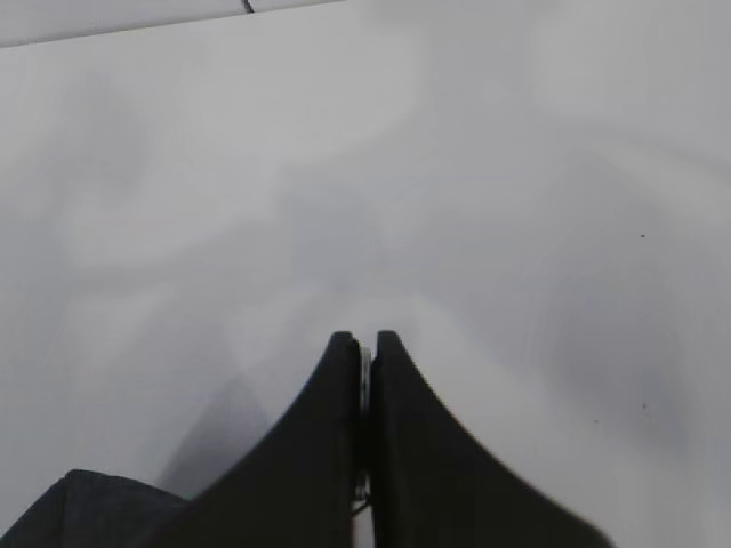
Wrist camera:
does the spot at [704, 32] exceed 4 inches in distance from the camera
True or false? True
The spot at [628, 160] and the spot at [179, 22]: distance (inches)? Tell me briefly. 9.9 inches
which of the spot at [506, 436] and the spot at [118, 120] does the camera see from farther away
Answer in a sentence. The spot at [118, 120] is farther.
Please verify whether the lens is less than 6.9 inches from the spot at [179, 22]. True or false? False
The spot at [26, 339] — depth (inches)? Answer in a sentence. I'd estimate 10.8 inches.
